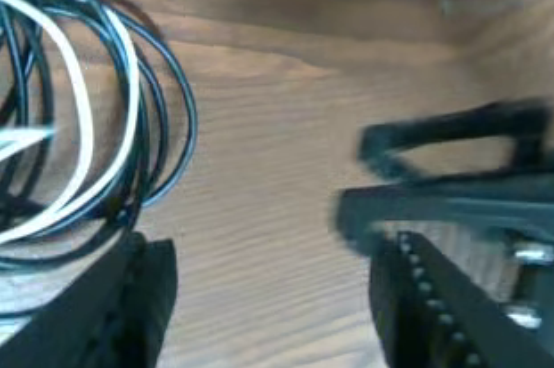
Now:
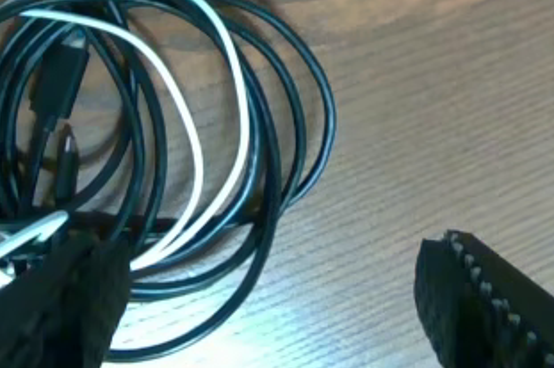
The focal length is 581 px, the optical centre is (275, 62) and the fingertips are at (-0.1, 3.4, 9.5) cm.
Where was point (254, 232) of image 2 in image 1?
[103, 228]
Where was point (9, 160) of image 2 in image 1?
out of view
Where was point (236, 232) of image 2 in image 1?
[85, 225]
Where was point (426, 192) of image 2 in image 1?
[241, 221]
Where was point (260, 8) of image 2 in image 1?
[154, 39]
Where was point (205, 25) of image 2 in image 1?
[116, 45]
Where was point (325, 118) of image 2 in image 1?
[185, 142]
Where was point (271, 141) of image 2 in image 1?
[144, 152]
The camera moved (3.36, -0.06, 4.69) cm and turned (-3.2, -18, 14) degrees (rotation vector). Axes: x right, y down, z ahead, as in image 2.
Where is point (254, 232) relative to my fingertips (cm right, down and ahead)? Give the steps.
In image 1: (103, 228)
Lens distortion: small
Without the rotation = (103, 228) rotated by (3.2, 18, -14) degrees = (329, 202)
Disparity in x = 329 - 254 = 75 px
Pixels from centre = 329 - 275 = 54 px
Depth = (focal length * move right - pixels from centre * move ahead) / disparity = (581 * 3.36 - 54 * 4.69) / 75 = (1952.16 - 253.26) / 75 = 1698.9 / 75 = 22.7 cm
Right of the camera = (x - centre x) * depth / focal length = (254 - 275) * 22.7 / 581 = -0.8 cm
Down from the camera = (y - centre y) * depth / focal length = (232 - 62) * 22.7 / 581 = 6.6 cm
Offset = (right, down, depth) - fingertips = (-0.8, 6.6, 22.7) - (-0.1, 3.4, 9.5) = (-0.7, 3.2, 13.2) cm
If I closed now, would that point be between the fingertips? no
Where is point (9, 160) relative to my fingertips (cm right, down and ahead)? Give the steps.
In image 1: out of view, so can't triangulate
Estimated depth ≈ 21.3 cm
Right of the camera = (x - centre x) * depth / focal length = (9 - 275) * 21.3 / 581 = -9.8 cm
Down from the camera = (y - centre y) * depth / focal length = (160 - 62) * 21.3 / 581 = 3.6 cm
Offset = (right, down, depth) - fingertips = (-9.8, 3.6, 21.3) - (-0.1, 3.4, 9.5) = (-9.7, 0.2, 11.8) cm
If I closed now, would that point be between the fingertips? no
